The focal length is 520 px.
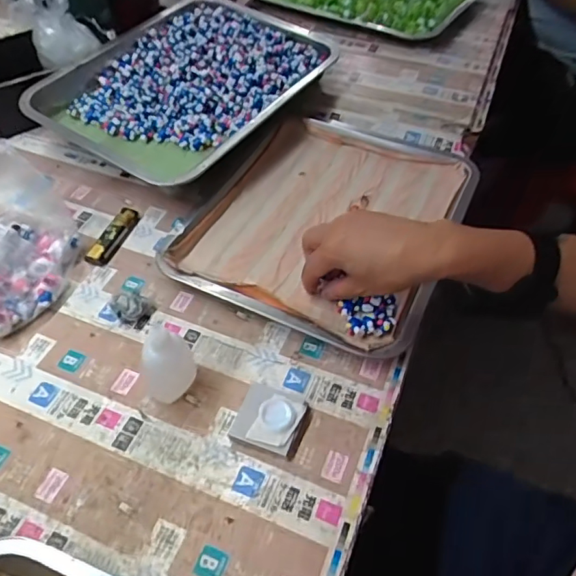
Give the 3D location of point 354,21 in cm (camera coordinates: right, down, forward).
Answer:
(9.2, -37.0, 72.0)

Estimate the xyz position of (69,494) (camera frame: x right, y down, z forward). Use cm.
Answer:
(-16.1, 15.2, 38.2)

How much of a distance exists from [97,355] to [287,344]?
0.556 feet

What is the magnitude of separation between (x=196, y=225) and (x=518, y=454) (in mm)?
889

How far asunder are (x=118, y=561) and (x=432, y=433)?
2.917 ft

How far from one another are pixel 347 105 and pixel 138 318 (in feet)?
1.234

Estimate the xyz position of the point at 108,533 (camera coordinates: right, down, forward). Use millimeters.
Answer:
(-126, 173, 365)

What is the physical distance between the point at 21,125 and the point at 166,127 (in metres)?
0.187

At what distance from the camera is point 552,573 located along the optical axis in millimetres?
449

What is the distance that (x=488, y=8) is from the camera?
32.35 inches

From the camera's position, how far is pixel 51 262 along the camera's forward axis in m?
0.506

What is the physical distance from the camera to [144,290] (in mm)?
517

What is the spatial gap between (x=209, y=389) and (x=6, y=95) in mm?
447

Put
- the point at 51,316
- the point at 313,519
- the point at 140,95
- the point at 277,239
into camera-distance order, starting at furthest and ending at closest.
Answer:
1. the point at 140,95
2. the point at 277,239
3. the point at 51,316
4. the point at 313,519

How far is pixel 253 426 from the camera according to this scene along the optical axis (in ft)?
1.328

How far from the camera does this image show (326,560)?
35.4cm

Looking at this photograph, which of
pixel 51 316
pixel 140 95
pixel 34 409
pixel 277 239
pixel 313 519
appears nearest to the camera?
pixel 313 519

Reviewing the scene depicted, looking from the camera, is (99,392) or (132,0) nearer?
(99,392)

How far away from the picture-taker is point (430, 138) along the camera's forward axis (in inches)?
24.84

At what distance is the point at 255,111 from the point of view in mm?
609

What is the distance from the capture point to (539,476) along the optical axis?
1068mm

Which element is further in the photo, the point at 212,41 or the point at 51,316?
the point at 212,41
